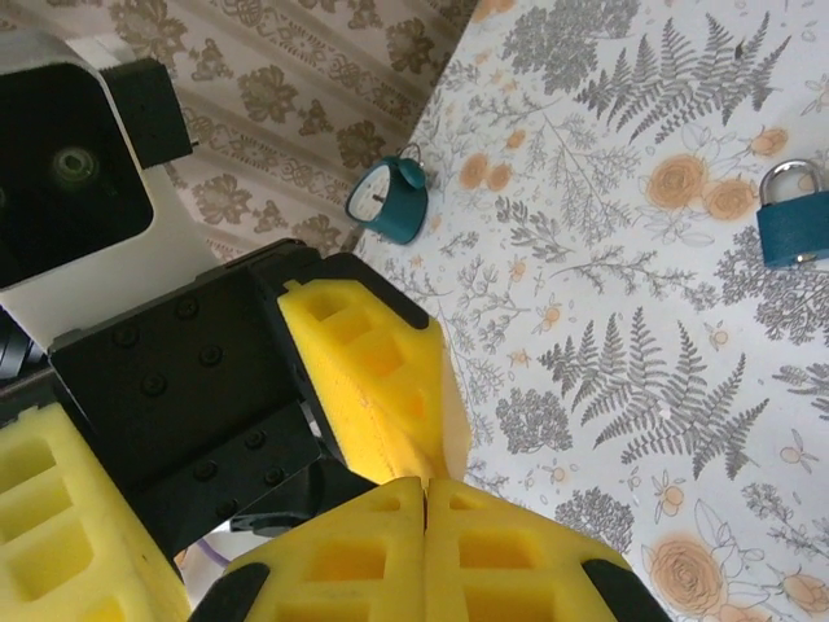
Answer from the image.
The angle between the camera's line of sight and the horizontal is 38 degrees.
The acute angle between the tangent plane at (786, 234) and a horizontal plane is 3 degrees.
